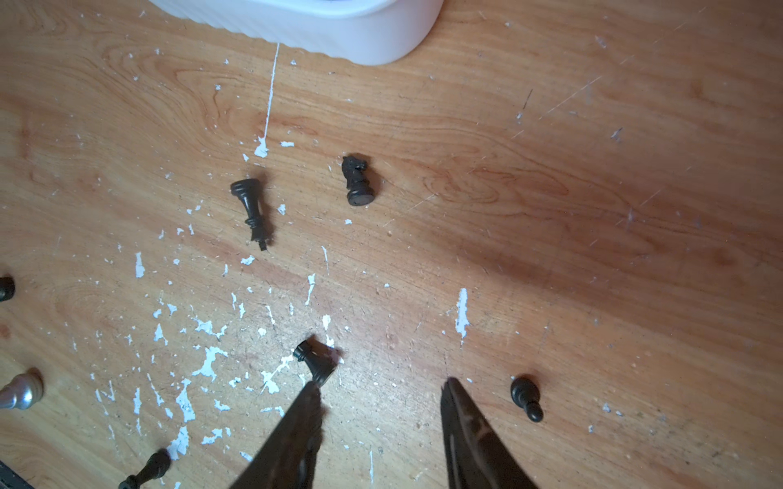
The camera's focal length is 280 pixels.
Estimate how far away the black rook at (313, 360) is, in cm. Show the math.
Real size: about 2.8 cm
Edge pixels: (297, 345), (329, 375)
Apparent size = sqrt((329 - 297)^2 + (375 - 345)^2) = 44 px
Distance from the camera = focal length * real size / apparent size = 280 * 2.8 / 44 = 17.8 cm
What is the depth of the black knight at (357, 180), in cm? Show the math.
Real size: about 3.1 cm
Edge pixels: (353, 156), (362, 205)
Apparent size = sqrt((362 - 353)^2 + (205 - 156)^2) = 50 px
Distance from the camera = focal length * real size / apparent size = 280 * 3.1 / 50 = 17.4 cm
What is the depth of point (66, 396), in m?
0.24
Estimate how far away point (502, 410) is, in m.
0.17
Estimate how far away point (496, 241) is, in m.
0.17
